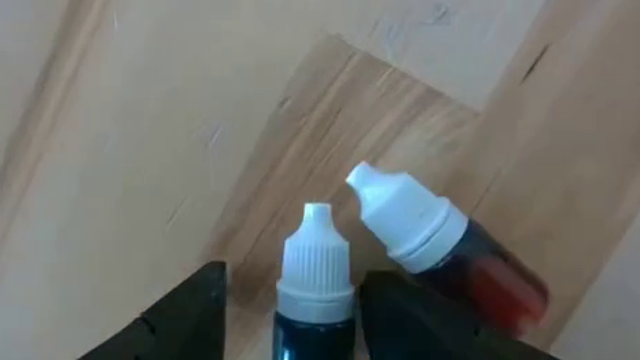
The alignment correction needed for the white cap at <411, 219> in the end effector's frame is 2 centimeters right and 2 centimeters up.
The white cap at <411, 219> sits 9 centimeters from the camera.
